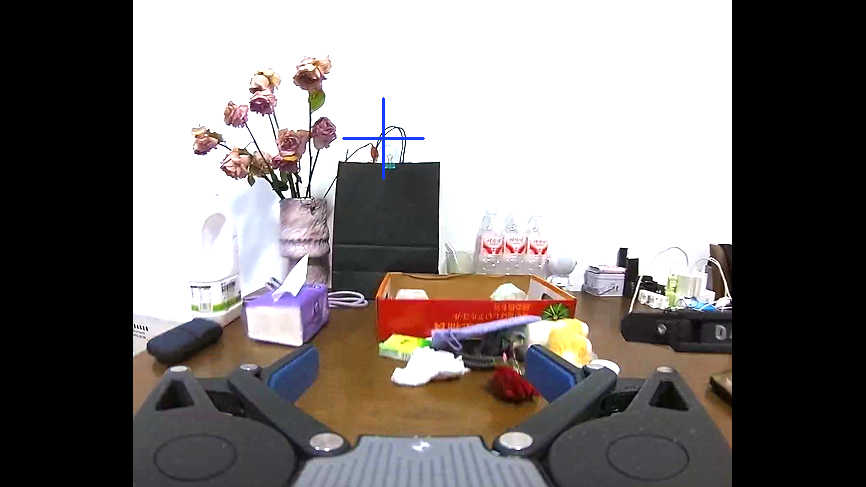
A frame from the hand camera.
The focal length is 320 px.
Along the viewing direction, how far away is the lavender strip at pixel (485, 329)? Looks like 38.7 cm.
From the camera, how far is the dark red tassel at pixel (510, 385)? Its depth is about 30.4 cm.
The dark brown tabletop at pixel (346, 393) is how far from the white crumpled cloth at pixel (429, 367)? The distance is about 9.9 cm.
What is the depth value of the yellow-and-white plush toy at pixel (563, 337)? The yellow-and-white plush toy at pixel (563, 337) sits about 37.7 cm away.
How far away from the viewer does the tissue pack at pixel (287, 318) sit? Close to 42.9 cm.
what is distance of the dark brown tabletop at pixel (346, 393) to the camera That's 32.2 cm.
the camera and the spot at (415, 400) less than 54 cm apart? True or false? True
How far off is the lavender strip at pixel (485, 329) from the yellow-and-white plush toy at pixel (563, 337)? ~10.4 cm
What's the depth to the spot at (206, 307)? Around 45.1 cm.
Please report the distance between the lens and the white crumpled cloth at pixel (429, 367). Maybe 35.4 cm.
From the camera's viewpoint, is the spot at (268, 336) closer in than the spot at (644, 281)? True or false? True
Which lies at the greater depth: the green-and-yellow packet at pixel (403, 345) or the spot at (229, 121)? That would be the spot at (229, 121).
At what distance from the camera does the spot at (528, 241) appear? The camera is 81.7 cm from the spot at (528, 241).
